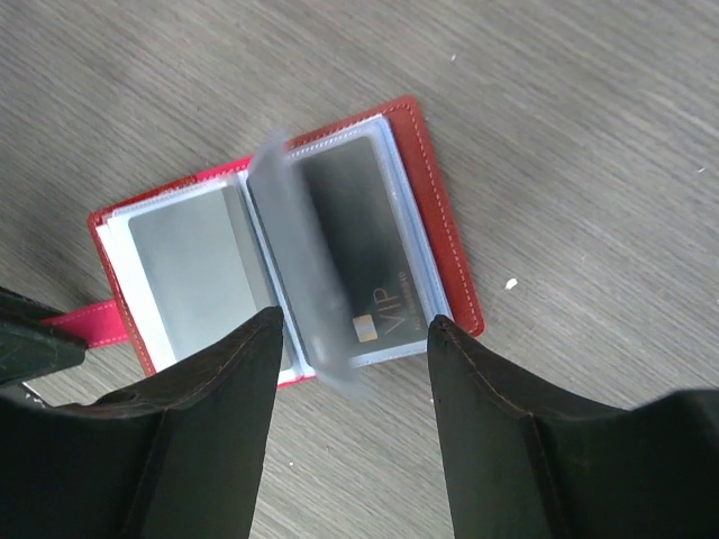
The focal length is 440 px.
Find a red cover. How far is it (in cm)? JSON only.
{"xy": [402, 112], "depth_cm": 17.7}
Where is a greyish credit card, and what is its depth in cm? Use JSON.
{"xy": [343, 174], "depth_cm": 17.8}
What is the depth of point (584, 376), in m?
0.187
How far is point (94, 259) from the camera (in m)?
0.213
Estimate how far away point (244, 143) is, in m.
0.194
